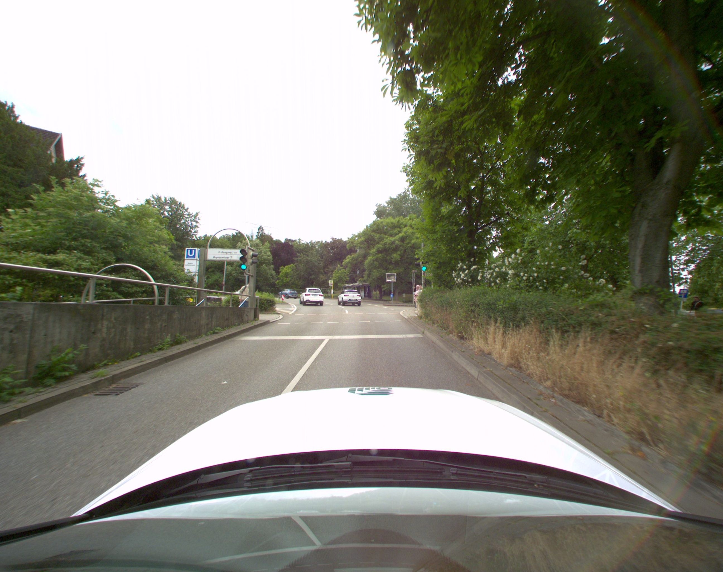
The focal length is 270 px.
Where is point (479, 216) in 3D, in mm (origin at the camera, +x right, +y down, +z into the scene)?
(3882, -2305, 9330)

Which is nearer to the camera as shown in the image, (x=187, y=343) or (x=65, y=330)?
(x=65, y=330)

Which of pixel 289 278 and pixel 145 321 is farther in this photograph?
pixel 289 278

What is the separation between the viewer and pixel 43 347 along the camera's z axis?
3892 mm

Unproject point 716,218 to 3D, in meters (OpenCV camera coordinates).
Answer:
(6.48, -1.20, 5.01)

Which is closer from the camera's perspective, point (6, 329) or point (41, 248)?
point (6, 329)

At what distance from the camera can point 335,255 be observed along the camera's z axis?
219 ft

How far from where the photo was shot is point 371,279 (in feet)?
125

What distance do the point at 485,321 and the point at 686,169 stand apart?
3355 mm

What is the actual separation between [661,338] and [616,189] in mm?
2603

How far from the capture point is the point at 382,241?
39494 mm

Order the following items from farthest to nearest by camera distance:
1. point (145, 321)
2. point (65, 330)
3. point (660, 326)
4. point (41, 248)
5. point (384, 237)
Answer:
point (384, 237)
point (41, 248)
point (145, 321)
point (65, 330)
point (660, 326)

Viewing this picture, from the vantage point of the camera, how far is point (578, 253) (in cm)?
617

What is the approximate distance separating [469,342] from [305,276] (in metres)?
54.7

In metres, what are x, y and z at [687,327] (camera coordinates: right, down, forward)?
(2.78, 0.37, 2.34)

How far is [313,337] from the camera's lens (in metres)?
8.25

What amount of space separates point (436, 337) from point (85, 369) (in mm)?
6977

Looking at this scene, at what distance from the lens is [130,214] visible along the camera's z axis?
8538 millimetres

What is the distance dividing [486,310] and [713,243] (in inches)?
748

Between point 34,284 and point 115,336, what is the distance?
2784mm

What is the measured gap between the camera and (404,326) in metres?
10.3

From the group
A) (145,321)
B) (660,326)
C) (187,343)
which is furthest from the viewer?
(187,343)

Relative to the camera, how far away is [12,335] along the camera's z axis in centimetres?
356
